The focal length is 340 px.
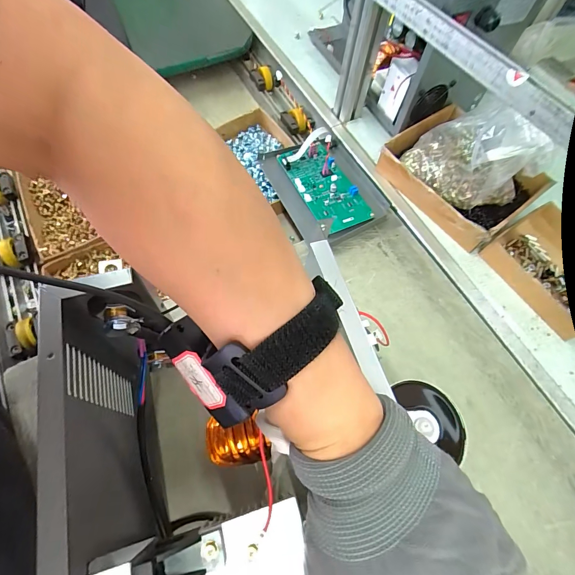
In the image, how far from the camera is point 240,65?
0.726 m

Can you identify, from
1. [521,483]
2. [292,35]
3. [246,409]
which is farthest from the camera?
[292,35]

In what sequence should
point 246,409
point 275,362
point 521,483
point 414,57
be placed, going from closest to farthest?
1. point 275,362
2. point 246,409
3. point 521,483
4. point 414,57

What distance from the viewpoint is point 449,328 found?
487 mm

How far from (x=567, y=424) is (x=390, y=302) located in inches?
10.30

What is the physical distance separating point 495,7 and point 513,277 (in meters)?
0.377

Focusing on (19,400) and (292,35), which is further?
(292,35)

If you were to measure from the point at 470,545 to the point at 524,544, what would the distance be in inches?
13.06

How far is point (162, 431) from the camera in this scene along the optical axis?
0.421m

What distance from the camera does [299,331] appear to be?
15.5 centimetres

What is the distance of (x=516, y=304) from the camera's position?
509 millimetres

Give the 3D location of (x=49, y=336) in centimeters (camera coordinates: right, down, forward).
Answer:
(-15.2, 3.1, 21.9)

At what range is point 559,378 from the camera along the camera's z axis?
465 mm

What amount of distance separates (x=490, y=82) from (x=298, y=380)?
1.235ft

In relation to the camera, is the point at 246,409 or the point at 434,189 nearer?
the point at 246,409

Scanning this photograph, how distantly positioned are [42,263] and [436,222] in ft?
2.046

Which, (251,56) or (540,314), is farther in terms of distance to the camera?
(251,56)

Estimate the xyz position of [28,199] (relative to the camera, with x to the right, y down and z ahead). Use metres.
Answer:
(-0.453, -0.154, 0.595)

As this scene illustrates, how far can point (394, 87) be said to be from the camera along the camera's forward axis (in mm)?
577

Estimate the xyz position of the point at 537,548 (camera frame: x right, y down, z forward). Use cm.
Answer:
(27.5, 28.7, 38.6)

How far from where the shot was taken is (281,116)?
0.679 meters

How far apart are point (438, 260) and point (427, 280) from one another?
0.134ft

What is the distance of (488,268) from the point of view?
531 millimetres
